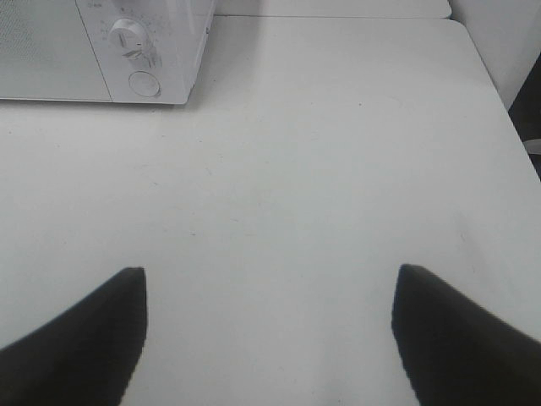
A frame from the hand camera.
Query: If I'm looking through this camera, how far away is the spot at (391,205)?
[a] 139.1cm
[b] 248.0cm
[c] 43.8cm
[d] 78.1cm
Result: [c] 43.8cm
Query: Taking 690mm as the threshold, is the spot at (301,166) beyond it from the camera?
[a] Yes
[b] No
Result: [b] No
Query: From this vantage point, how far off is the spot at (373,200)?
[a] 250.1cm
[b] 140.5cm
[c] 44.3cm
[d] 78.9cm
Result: [c] 44.3cm
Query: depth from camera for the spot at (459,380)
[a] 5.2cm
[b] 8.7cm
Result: [b] 8.7cm
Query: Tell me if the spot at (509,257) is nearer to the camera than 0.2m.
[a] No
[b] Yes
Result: [a] No
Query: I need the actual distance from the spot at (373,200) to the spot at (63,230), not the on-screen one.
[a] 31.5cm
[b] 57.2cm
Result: [a] 31.5cm
